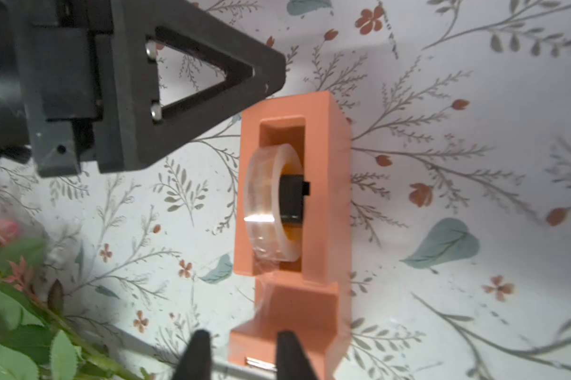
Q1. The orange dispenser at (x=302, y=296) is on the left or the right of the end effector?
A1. My answer: right.

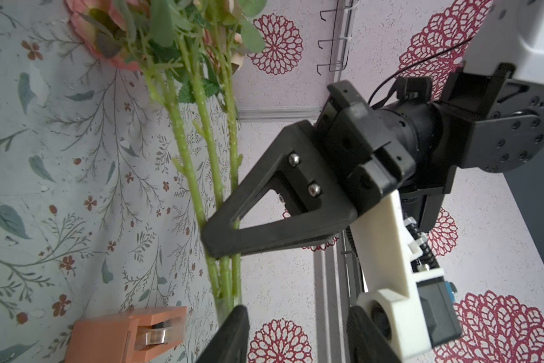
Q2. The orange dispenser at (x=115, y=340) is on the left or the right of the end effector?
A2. My answer: left.

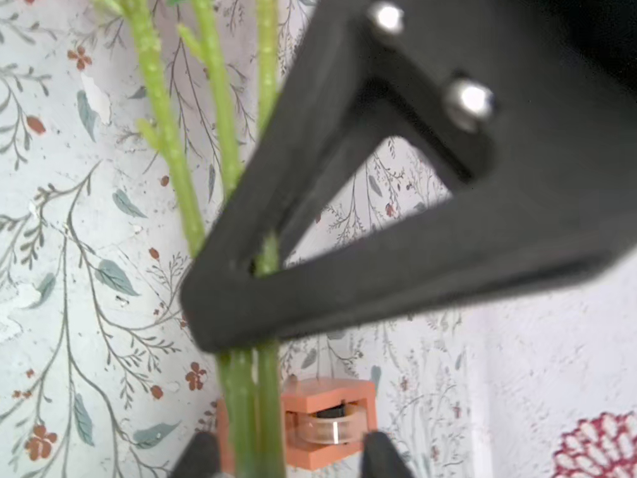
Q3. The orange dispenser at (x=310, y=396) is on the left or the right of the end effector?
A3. My answer: right.

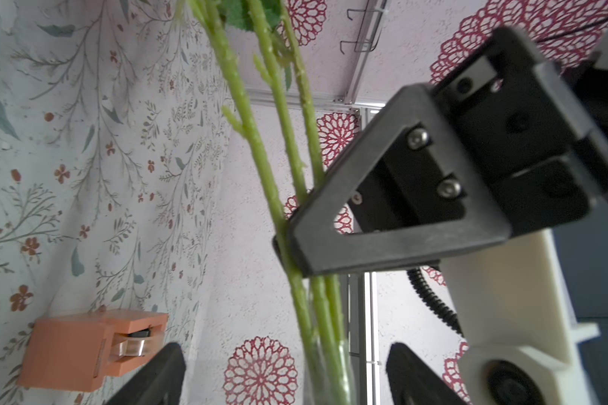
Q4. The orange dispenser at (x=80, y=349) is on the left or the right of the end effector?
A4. My answer: left.

